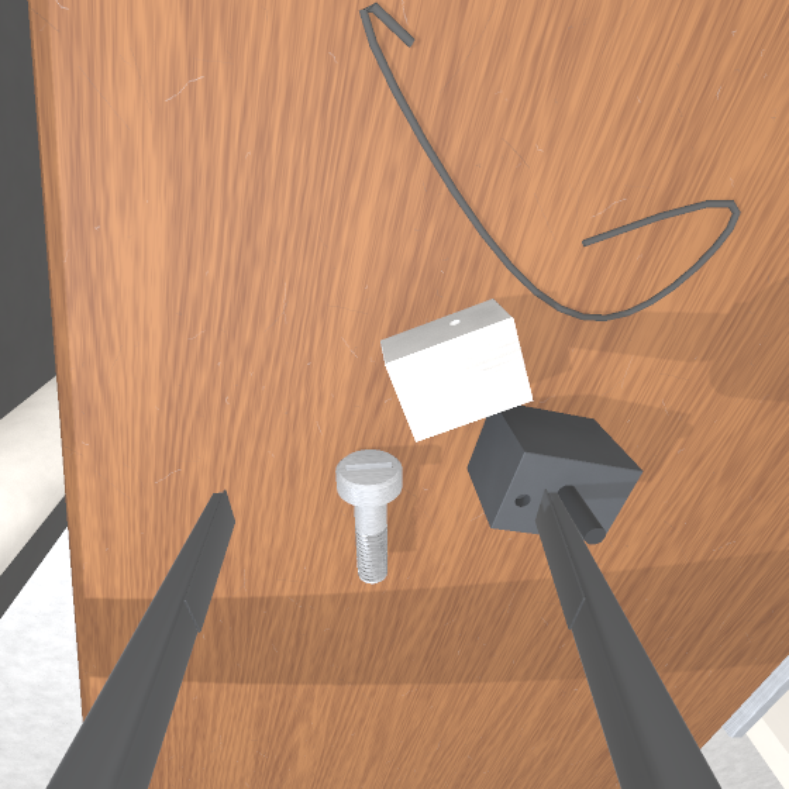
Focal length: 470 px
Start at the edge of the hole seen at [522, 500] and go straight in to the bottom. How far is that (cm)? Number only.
0.6

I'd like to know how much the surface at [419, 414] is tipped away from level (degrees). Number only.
0

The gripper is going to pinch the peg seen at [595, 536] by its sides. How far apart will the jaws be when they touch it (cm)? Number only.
1.0

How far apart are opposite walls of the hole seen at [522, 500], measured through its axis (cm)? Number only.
0.8

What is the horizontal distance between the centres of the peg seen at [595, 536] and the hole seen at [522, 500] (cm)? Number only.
2.3

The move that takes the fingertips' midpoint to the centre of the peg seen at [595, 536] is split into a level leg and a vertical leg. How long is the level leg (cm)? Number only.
11.9

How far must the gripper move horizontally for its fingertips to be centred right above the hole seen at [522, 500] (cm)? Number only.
10.2

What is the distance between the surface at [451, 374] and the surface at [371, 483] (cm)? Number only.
7.4

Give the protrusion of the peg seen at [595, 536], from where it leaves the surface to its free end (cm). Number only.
3.1

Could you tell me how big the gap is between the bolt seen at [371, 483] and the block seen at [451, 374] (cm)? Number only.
2.5

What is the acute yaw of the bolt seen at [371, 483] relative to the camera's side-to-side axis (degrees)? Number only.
90

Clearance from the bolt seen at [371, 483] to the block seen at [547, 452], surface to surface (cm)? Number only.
4.4

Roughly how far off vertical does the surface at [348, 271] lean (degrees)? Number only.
90

